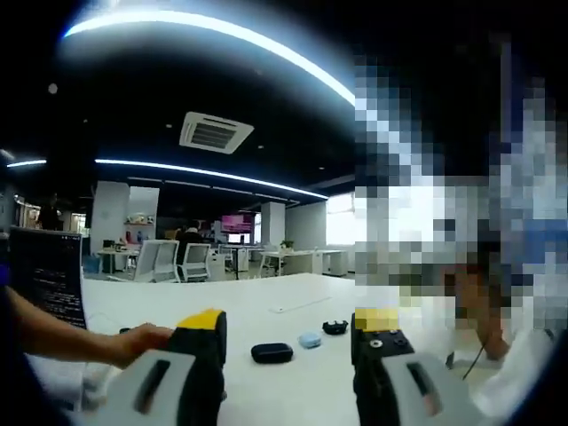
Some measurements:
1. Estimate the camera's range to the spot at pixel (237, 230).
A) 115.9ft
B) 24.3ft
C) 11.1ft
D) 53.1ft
C
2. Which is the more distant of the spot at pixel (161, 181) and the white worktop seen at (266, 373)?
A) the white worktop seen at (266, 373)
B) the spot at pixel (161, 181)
B
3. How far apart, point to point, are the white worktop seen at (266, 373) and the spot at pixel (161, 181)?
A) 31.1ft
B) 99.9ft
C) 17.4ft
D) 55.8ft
C
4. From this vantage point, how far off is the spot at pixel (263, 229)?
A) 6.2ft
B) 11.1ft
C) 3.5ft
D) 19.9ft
D
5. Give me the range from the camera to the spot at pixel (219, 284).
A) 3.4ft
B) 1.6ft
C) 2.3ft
A
